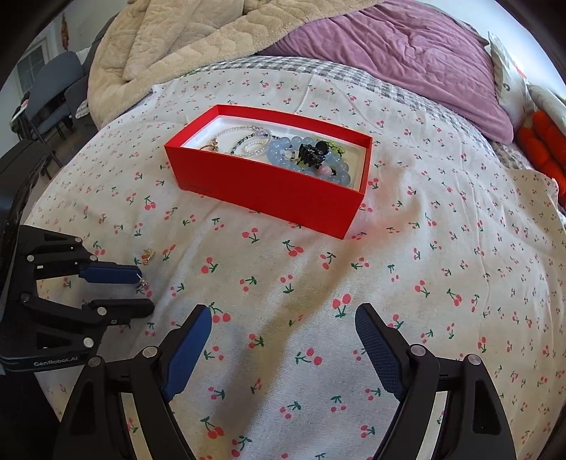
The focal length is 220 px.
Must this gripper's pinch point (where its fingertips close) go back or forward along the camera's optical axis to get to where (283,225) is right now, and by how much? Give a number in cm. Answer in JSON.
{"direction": "forward", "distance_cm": 5.5}

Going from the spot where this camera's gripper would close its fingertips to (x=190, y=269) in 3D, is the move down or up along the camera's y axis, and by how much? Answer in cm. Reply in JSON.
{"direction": "up", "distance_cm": 2.0}

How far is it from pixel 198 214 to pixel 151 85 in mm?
495

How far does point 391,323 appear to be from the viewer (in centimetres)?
13.8

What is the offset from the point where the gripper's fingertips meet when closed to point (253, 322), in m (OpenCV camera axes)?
(-0.022, 0.015, 0.014)

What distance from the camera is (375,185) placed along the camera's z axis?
0.216 metres

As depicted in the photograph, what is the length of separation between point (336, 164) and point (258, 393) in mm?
186

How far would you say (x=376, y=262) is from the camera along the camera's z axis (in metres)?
0.153

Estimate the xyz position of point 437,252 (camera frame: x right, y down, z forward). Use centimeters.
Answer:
(14.7, 0.3, 17.1)

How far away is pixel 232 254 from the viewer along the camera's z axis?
167 millimetres

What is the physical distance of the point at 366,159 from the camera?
0.173 metres

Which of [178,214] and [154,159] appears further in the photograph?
[154,159]

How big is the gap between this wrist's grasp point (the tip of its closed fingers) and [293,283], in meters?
0.030

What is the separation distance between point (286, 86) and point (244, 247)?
0.313 meters

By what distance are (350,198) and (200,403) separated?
0.575 ft

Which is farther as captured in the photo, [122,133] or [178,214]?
[122,133]

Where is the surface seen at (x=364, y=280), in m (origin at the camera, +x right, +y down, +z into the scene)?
(0.057, 0.023, 0.147)

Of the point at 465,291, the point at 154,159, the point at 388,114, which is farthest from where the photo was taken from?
the point at 388,114

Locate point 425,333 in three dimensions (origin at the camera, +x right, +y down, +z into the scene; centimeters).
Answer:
(11.0, 6.6, 13.5)

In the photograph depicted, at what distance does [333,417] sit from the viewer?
107 millimetres

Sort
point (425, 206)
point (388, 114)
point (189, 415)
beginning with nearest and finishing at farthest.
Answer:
point (189, 415), point (425, 206), point (388, 114)

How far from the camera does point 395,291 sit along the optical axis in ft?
0.482

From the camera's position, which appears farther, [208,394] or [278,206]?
[278,206]

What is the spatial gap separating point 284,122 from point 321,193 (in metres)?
0.108

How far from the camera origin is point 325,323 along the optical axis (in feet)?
0.448

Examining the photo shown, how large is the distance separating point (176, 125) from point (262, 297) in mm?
300

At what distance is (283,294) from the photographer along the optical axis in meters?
0.153
